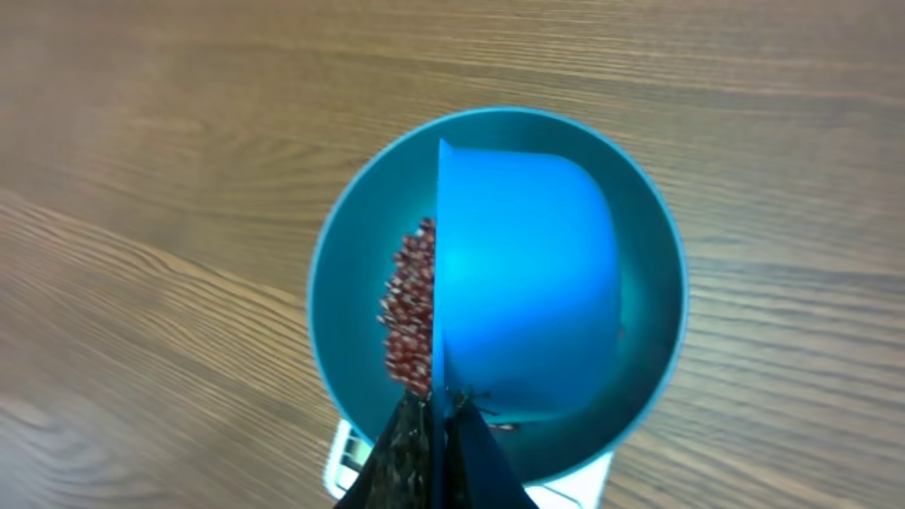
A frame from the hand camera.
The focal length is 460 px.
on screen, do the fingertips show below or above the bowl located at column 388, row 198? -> The fingertips appear below the bowl located at column 388, row 198 in the photo.
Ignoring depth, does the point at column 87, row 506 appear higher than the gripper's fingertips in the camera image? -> No.
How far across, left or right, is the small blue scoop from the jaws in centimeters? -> Roughly 1.8cm right for the small blue scoop.
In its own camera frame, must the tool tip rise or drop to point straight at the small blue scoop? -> Up, in its own frame.
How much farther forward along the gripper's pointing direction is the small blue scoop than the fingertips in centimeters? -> 2.0cm more.
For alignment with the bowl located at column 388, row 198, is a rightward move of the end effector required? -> No
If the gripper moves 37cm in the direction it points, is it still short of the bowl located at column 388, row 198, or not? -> No
